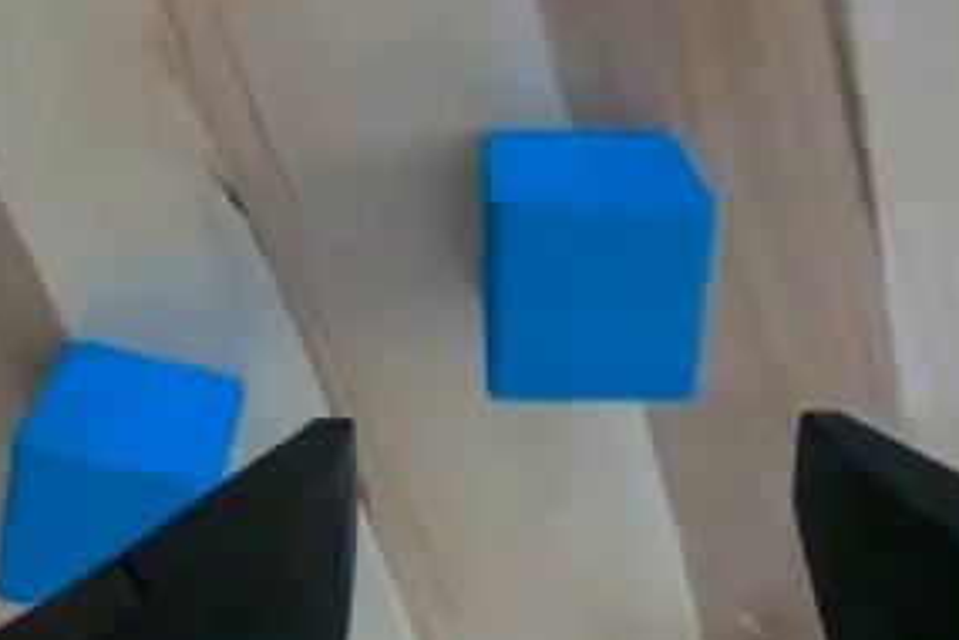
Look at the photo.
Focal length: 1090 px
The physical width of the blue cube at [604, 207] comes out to 3.0 cm.
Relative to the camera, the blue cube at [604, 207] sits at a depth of 14.4 cm.
